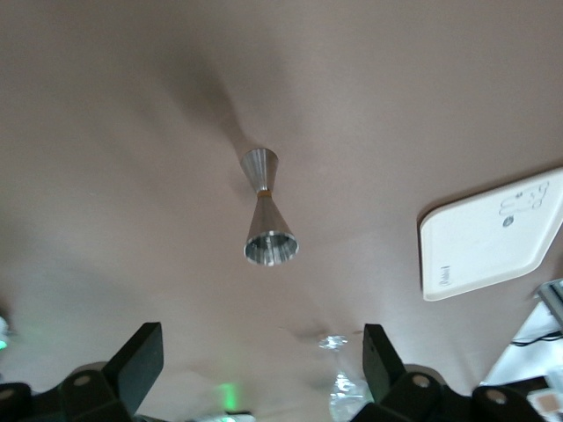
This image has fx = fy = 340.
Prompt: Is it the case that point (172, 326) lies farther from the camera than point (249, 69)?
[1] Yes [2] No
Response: [1]

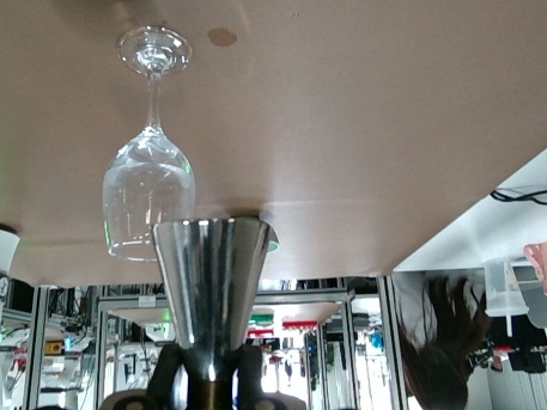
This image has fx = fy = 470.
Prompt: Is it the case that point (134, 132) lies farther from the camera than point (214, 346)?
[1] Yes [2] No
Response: [1]

